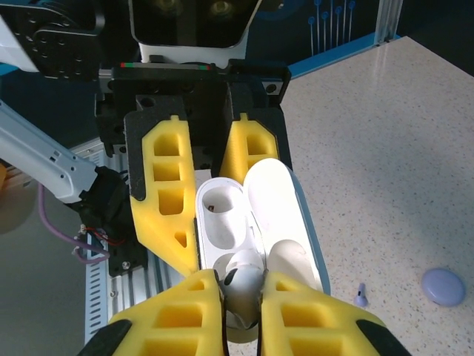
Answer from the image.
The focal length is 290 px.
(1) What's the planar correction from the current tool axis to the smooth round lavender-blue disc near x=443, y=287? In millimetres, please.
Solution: 269mm right; 222mm down
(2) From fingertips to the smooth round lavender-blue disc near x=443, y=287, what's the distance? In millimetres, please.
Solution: 408mm
